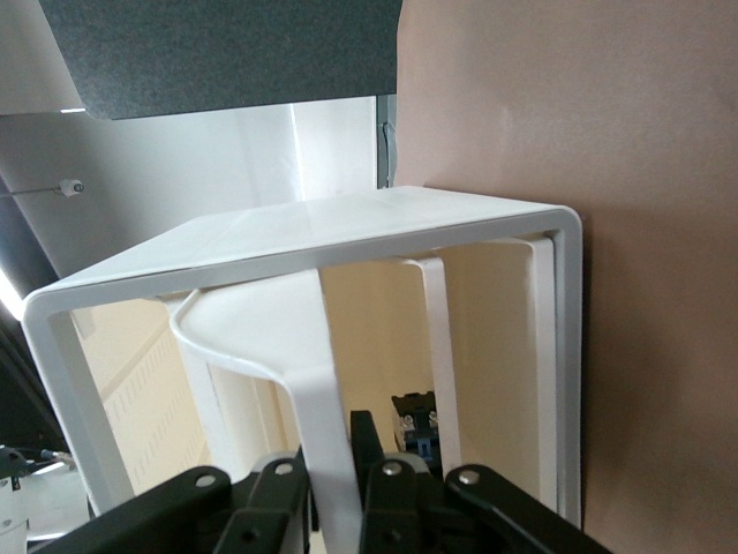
Of the spot at pixel (717, 401) and the spot at pixel (639, 314), which sits deeper in the scene?
Answer:
The spot at pixel (639, 314).
Of the spot at pixel (34, 298) and the spot at pixel (426, 420), which sits deeper in the scene?
Answer:
The spot at pixel (426, 420).
Of the spot at pixel (635, 124) and the spot at pixel (587, 454), which sits deeper in the scene?
Answer:
The spot at pixel (587, 454).
